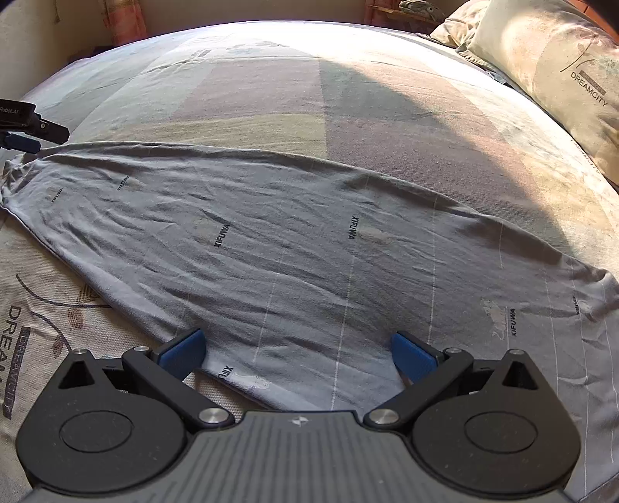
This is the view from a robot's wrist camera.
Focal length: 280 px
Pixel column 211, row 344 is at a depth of 142 millimeters.
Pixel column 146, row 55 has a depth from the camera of 544 millimeters.
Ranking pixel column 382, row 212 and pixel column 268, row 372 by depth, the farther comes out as pixel column 382, row 212.
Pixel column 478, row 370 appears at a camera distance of 74 millimeters.
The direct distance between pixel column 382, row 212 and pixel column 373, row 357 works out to 100 millimeters.
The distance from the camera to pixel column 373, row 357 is 138 millimeters.
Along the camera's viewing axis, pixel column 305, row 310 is 153 millimeters out.
